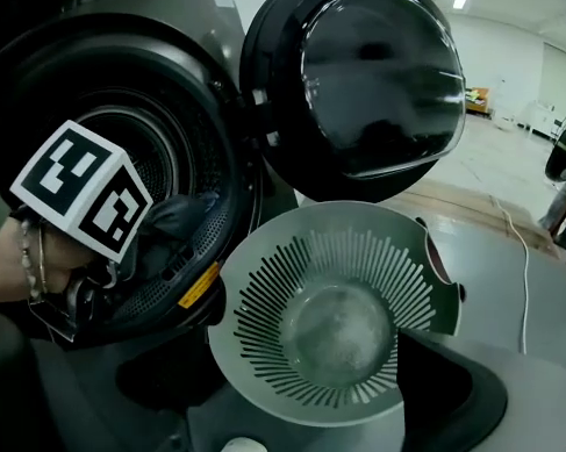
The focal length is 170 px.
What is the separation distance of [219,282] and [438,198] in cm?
111.7

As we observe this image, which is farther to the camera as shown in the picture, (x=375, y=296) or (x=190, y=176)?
(x=190, y=176)

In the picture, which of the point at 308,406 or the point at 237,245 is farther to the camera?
the point at 237,245

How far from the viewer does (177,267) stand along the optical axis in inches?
11.07

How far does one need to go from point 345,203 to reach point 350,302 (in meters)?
0.296

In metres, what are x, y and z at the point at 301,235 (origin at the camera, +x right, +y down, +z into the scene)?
(0.039, 0.019, 0.368)

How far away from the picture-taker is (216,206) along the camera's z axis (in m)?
0.340

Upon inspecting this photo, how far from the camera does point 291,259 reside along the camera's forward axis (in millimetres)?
397

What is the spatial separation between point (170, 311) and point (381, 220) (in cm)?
40.4

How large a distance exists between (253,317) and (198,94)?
1.304 ft

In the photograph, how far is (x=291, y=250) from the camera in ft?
1.253

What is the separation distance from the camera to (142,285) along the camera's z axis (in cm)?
25.5

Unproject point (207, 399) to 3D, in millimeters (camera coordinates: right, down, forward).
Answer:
(-223, 465, 332)

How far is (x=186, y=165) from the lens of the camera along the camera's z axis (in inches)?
23.45

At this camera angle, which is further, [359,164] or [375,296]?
[375,296]

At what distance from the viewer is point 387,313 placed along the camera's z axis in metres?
0.364

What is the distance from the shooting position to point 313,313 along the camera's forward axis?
45.1 centimetres
